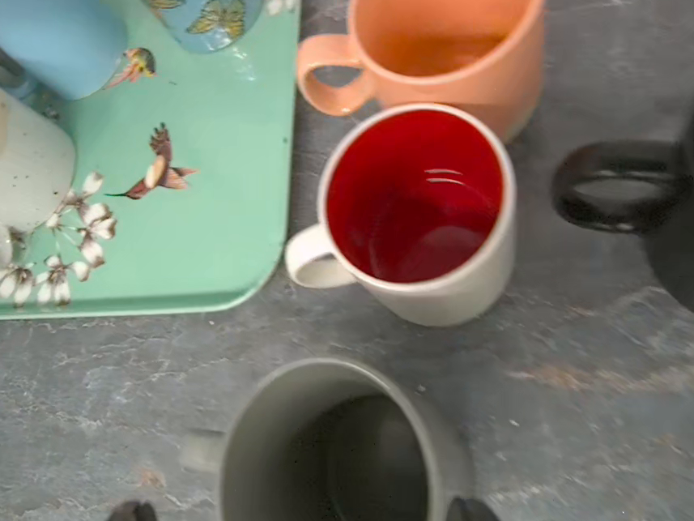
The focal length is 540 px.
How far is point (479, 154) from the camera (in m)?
0.250
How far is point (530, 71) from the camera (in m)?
0.257
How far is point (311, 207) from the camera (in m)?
0.349
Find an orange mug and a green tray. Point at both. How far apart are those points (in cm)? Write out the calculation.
Orange mug: at (444, 39), depth ≈ 32.1 cm
Green tray: at (190, 254), depth ≈ 36.8 cm
Gap across the image ≈ 20.0 cm
Depth gap = 36.8 - 32.1 = 4.7 cm
Straight-line distance = sqrt(gap across the image^2 + depth gap^2) = sqrt(20.0^2 + 4.7^2) = 20.5 cm
